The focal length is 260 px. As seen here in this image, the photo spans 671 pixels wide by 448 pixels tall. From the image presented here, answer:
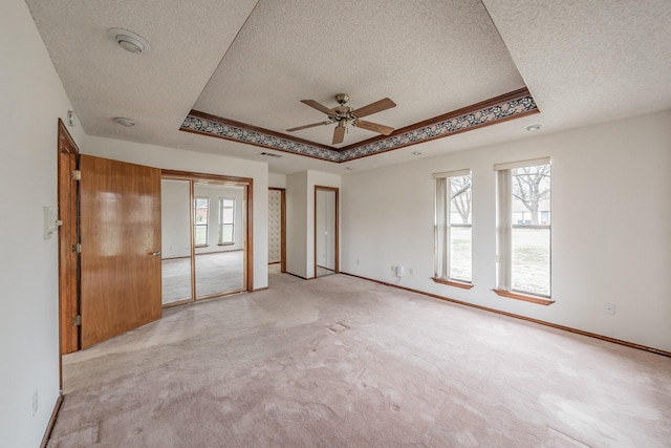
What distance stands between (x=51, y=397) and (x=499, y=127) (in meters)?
4.69

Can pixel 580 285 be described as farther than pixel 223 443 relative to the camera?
Yes

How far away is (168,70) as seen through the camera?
192 cm

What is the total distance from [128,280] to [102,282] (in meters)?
0.26

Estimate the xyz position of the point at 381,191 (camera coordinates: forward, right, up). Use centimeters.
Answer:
(536, 94, 67)

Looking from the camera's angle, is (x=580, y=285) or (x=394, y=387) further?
(x=580, y=285)

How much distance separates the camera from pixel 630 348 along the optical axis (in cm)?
272

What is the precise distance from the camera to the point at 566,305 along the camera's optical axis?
318 cm

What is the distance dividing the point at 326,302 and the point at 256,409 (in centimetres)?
235

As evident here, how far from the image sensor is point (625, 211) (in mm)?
2814

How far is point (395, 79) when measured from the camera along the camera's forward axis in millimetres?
2414

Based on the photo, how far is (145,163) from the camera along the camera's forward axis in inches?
146

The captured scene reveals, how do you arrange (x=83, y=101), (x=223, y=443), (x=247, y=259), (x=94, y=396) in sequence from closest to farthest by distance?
1. (x=223, y=443)
2. (x=94, y=396)
3. (x=83, y=101)
4. (x=247, y=259)

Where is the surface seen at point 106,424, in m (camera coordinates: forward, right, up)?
(1.73, -1.52, -1.33)

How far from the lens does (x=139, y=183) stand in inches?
129

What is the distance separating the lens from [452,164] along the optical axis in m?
4.23

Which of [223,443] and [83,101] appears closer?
[223,443]

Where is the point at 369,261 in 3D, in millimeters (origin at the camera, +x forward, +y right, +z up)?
(5648, 737, -817)

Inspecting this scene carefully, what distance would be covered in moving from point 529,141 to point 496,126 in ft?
2.52

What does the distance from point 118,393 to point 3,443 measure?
1.09 metres

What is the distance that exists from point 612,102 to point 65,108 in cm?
485

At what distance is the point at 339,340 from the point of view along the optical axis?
2898 millimetres

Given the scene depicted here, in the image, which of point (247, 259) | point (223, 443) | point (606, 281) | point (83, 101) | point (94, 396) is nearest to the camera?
point (223, 443)
